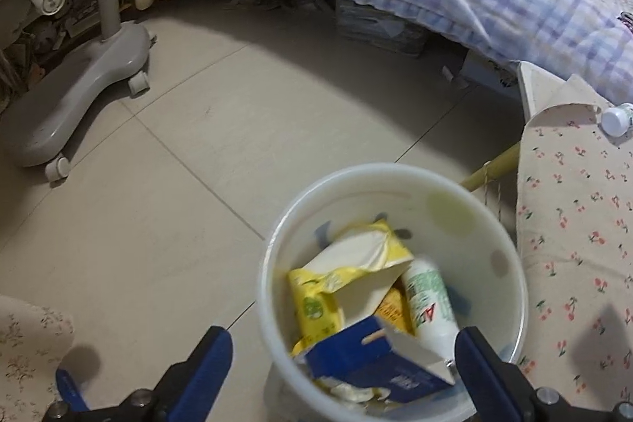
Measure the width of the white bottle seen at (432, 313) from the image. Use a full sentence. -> From the image, the width of the white bottle seen at (432, 313) is estimated at 3 cm.
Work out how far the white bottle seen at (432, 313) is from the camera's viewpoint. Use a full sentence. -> The distance between the camera and the white bottle seen at (432, 313) comes out to 25 cm.
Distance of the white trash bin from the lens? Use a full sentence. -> The distance between the camera and the white trash bin comes out to 26 cm.
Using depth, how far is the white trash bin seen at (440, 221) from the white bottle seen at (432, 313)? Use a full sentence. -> Between the white trash bin seen at (440, 221) and the white bottle seen at (432, 313), the distance is 8 cm.
